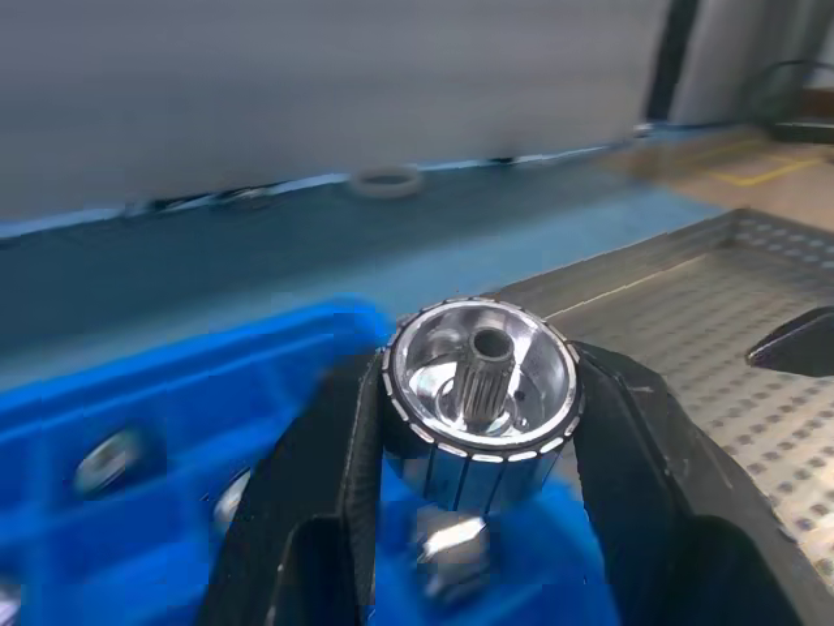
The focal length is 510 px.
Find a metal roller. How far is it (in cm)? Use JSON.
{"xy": [478, 377], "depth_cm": 9.1}
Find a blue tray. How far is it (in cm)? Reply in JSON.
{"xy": [125, 557], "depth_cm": 19.1}
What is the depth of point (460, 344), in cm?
10.6
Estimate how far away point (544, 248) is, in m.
0.49
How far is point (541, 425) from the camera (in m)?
0.09
